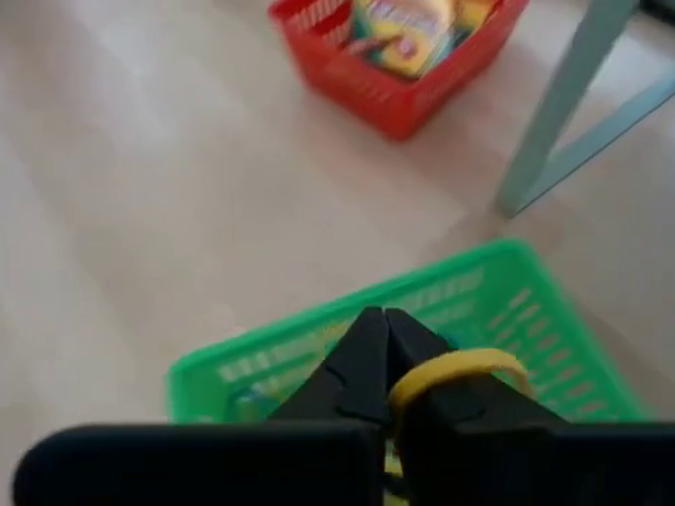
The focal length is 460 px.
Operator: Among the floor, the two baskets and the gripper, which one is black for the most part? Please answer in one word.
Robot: Gripper
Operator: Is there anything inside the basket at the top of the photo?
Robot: Yes, there is.
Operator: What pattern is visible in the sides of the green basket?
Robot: The sides of the green basket have rows of narrow slots.
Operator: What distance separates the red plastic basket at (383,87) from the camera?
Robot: approximately 26.2 cm
